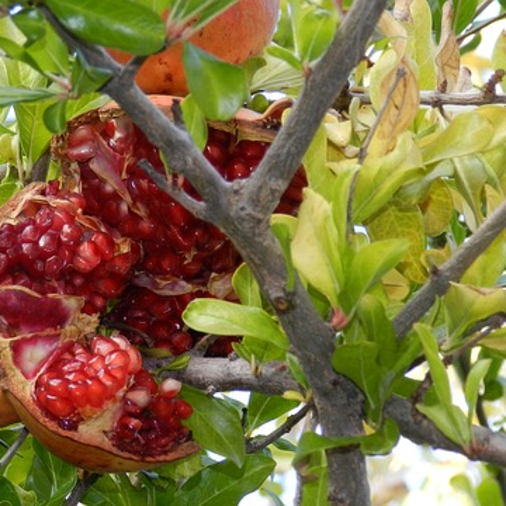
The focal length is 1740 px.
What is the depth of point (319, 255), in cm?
49.7
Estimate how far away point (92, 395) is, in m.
0.559
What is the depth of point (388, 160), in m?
0.511
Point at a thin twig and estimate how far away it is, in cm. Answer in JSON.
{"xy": [468, 97], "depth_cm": 56.3}
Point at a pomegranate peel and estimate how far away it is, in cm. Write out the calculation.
Location: (97, 294)
Edge pixels: (38, 437), (173, 100)
Size in the image = sqrt((173 - 38)^2 + (437 - 100)^2) = 363 px
Real size: about 12.3 cm
Depth = focal length * real size / size in the image = 1740 * 12.3 / 363 = 59.0 cm
